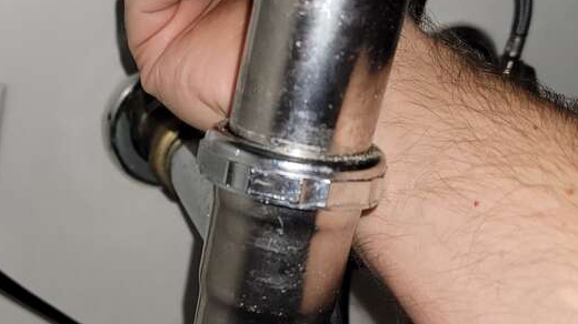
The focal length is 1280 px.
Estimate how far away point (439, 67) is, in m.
0.564
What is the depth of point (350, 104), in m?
0.445
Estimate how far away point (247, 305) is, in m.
0.459
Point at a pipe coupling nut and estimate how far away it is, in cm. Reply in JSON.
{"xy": [292, 175], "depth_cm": 43.9}
